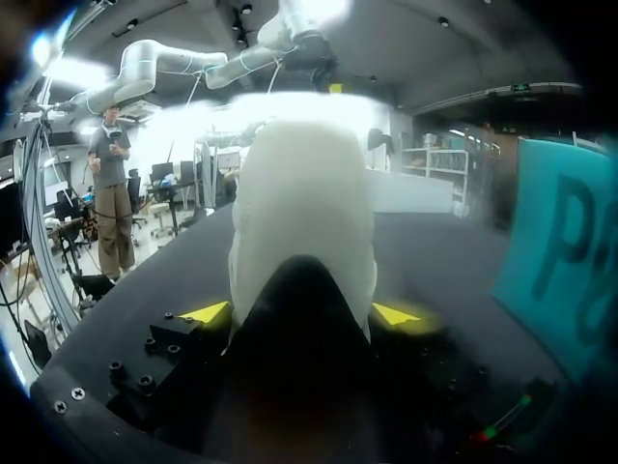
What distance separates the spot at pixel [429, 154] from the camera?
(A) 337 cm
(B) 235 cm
A
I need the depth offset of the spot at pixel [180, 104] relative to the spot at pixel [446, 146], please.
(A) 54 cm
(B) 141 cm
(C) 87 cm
A
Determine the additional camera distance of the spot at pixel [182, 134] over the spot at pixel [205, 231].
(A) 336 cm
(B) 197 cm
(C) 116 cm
A
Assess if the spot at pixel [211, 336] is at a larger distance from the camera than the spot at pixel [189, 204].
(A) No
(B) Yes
A
